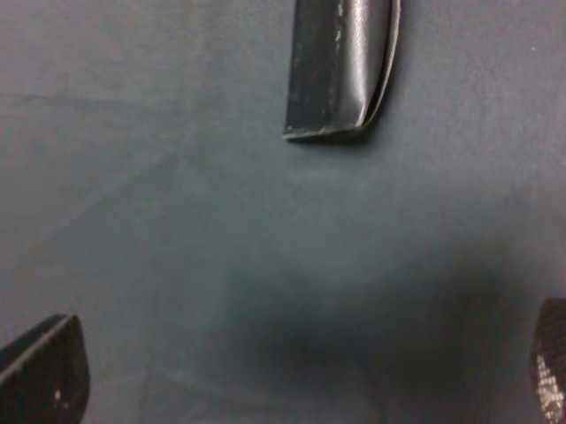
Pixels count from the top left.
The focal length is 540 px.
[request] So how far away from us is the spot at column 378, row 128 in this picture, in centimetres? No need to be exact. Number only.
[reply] 30
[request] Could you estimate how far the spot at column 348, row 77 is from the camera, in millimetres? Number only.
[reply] 238
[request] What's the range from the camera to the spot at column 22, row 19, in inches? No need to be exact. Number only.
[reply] 11
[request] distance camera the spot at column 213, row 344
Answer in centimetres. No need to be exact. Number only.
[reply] 30
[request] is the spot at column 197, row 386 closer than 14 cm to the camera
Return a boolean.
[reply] False
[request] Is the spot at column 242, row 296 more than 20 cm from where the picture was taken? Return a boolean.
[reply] True
